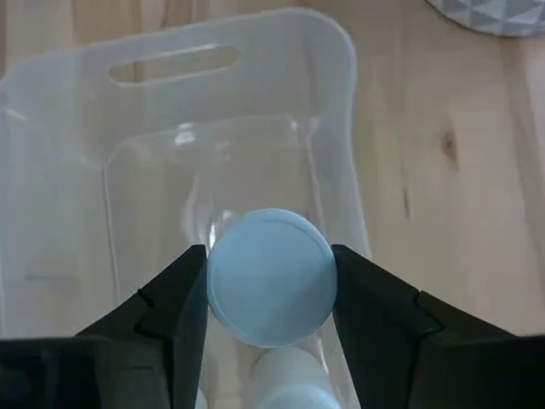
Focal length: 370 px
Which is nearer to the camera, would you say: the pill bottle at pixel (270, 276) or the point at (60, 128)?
the pill bottle at pixel (270, 276)
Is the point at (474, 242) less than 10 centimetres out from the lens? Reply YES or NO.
NO
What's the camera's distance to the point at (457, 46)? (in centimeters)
22.3 centimetres
